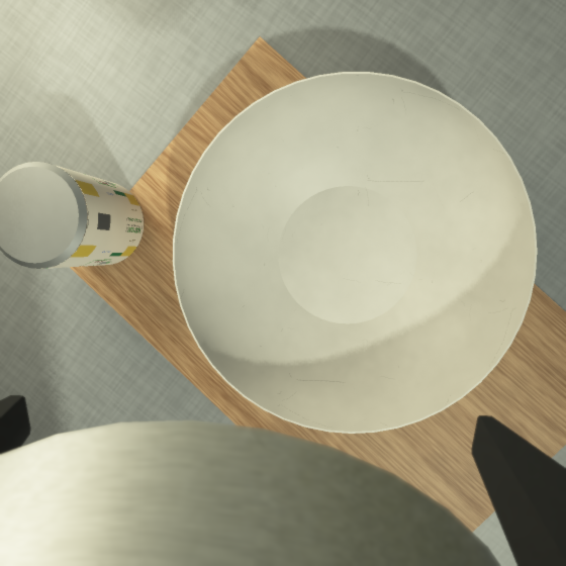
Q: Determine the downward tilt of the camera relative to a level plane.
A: 83 deg
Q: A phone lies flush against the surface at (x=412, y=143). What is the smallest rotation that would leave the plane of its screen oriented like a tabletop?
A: 43 deg
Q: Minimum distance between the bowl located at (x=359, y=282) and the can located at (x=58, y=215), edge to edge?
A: 5 centimeters
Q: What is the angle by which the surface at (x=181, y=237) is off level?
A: 82 deg
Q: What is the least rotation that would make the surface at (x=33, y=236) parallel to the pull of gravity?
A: 90 deg
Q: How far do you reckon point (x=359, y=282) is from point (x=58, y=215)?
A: 24 centimeters
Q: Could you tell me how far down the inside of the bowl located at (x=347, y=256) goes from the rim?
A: 8 centimeters
